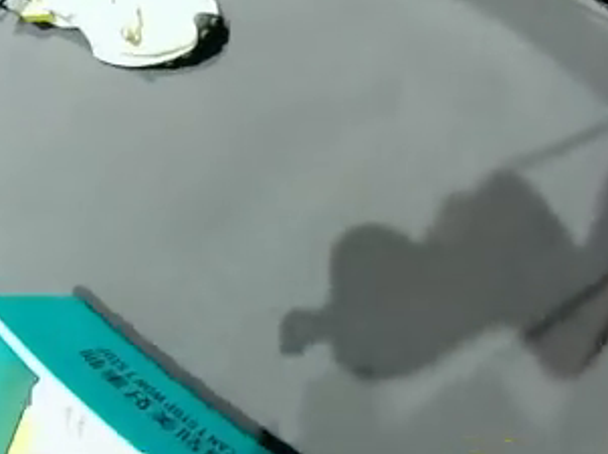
the spot at column 376, row 9 range from camera ... 0.40 metres
the spot at column 520, row 194–the spot at column 110, row 1 distance ... 0.43 metres
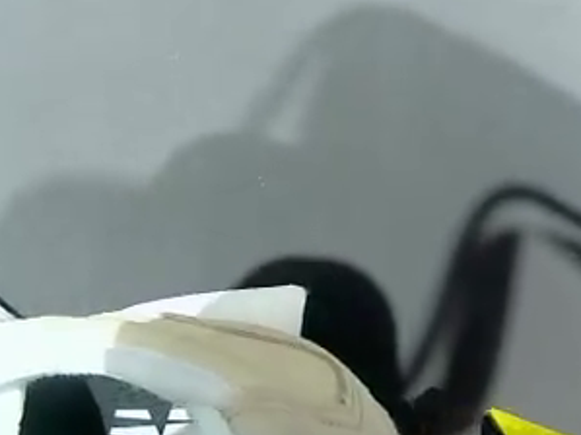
the spot at column 508, row 362 range from camera ... 0.15 metres
the spot at column 508, row 362–the spot at column 407, row 78 distance ... 0.13 metres
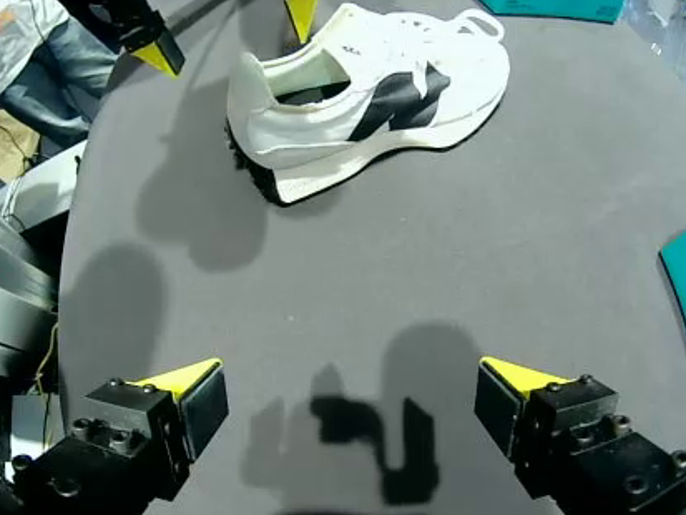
the spot at column 509, row 356 range from camera ... 0.24 metres
the spot at column 603, row 110–the spot at column 595, row 334 distance ... 0.29 metres
